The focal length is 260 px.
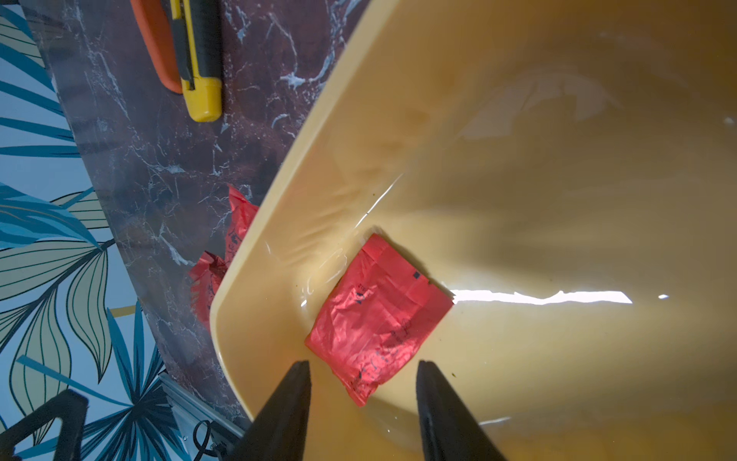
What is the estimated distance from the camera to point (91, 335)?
462mm

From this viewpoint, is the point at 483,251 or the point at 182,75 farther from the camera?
the point at 182,75

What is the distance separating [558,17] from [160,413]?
0.799 m

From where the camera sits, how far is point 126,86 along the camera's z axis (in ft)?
0.873

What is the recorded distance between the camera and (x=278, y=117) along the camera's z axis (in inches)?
6.64

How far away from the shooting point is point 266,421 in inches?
2.61

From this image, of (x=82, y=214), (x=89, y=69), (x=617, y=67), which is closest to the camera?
(x=617, y=67)

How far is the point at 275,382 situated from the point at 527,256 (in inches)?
6.64

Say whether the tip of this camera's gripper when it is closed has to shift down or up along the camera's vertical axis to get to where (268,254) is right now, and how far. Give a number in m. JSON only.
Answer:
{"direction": "up", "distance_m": 0.038}

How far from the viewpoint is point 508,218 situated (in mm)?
110

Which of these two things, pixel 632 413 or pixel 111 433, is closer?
pixel 632 413

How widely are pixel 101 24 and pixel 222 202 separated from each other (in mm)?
220

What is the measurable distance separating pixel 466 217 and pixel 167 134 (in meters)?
0.279

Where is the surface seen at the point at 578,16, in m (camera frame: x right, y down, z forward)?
(0.071, -0.064, 0.085)

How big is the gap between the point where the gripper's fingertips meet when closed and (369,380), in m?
0.059

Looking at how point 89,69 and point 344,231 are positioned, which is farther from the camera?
point 89,69

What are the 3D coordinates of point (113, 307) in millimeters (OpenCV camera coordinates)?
(-468, 143, 487)

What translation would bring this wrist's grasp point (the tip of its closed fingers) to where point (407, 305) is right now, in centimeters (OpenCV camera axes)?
(2.3, -1.2, 4.0)

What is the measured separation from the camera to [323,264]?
17.9cm

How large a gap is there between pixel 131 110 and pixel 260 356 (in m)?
0.281

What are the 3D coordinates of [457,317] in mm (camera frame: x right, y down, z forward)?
(51, 44, 136)

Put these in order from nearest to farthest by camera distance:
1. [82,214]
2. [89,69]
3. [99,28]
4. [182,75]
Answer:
[182,75]
[99,28]
[89,69]
[82,214]

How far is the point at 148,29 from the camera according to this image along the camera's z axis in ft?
0.595

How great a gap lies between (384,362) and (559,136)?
123mm

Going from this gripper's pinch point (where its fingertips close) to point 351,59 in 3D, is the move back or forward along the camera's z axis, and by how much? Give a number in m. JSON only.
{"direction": "back", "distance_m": 0.034}

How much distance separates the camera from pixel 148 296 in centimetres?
42.9

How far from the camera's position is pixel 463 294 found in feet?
0.429
